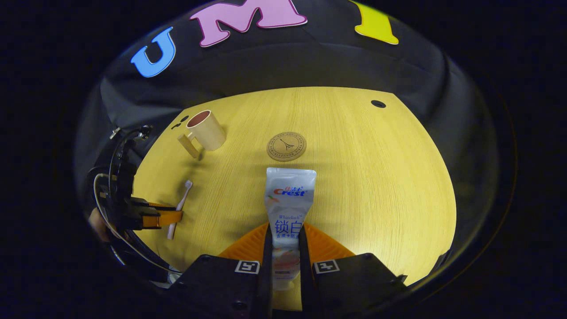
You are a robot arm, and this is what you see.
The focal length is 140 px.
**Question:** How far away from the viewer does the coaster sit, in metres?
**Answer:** About 0.31 metres.

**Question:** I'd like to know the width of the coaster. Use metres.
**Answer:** About 0.08 metres.

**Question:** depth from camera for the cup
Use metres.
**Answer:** About 0.30 metres.

